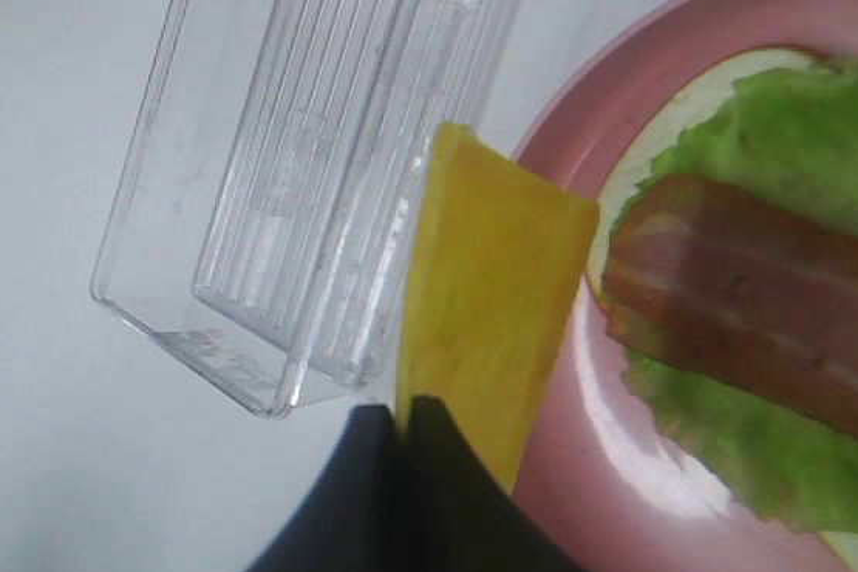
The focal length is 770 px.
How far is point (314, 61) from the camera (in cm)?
34.5
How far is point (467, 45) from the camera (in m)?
0.296
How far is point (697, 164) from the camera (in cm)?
21.3
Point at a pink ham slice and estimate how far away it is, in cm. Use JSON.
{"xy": [732, 288], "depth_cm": 20.0}
